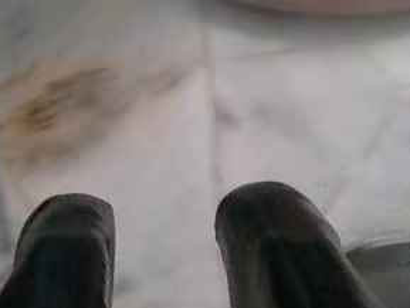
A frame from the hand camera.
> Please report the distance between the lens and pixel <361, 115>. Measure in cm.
63.1 centimeters
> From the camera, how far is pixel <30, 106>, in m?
0.642 meters
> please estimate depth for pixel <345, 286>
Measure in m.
0.068 meters
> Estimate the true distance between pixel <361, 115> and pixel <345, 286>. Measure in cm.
58.3 centimeters
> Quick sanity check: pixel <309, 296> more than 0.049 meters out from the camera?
Yes
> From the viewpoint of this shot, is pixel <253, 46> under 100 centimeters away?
Yes
